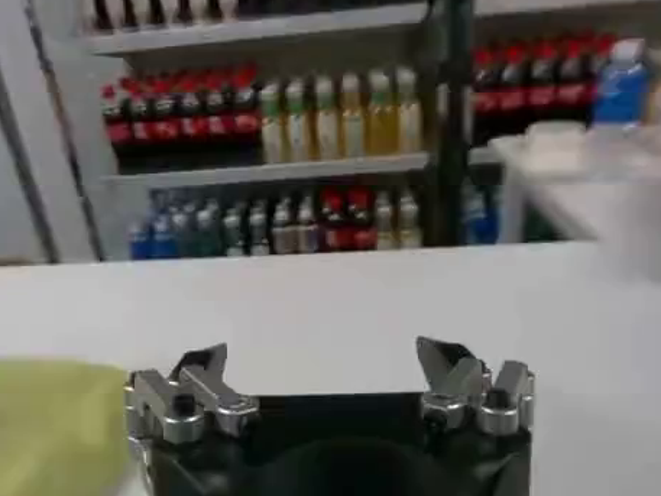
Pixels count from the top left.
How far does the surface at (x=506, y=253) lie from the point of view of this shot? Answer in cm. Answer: Close to 56 centimeters.
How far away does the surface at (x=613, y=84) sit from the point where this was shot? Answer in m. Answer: I'd say 0.72 meters.
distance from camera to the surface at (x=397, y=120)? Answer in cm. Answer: The camera is 124 centimeters from the surface at (x=397, y=120).
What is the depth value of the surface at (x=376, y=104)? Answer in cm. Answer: The camera is 123 centimeters from the surface at (x=376, y=104).
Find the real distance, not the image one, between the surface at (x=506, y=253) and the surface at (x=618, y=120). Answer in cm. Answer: Best guess: 35 centimeters.
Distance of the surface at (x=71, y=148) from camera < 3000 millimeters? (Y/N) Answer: Y
